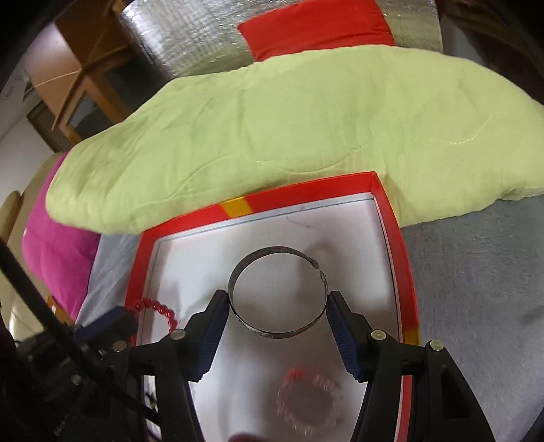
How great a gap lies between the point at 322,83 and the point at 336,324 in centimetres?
19.0

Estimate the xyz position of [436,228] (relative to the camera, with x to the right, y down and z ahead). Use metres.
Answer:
(0.134, -0.009, 0.135)

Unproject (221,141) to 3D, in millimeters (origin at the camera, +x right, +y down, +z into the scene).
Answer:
(-46, -83, 159)

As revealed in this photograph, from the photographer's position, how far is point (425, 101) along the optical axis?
117mm

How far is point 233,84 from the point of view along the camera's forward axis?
256mm

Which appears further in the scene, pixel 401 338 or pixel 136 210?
pixel 136 210

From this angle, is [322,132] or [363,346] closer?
[363,346]

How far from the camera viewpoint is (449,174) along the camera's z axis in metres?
0.12

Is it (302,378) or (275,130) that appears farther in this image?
(275,130)

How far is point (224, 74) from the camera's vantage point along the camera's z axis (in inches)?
13.00

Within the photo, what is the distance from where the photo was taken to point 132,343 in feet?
0.57

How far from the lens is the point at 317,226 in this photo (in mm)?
165

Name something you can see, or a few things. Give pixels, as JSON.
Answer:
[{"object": "silver bangle", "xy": [277, 292]}, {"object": "red-and-white beaded bracelet", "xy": [308, 405]}]

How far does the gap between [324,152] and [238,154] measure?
0.225ft

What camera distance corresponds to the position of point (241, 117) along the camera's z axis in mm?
156

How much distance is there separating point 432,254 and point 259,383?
16.0 cm

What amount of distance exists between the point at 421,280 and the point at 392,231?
0.05 m

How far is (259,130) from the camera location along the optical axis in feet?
0.50
